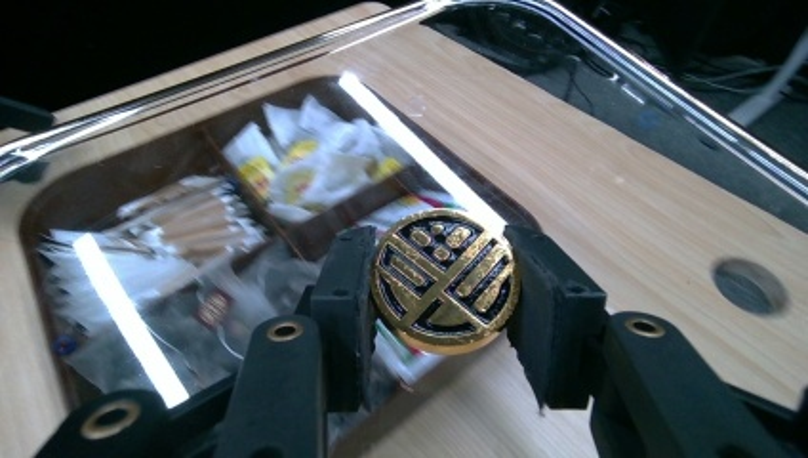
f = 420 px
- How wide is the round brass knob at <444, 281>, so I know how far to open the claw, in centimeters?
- About 3.3 cm.
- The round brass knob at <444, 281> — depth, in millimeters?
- It's 91 mm away.
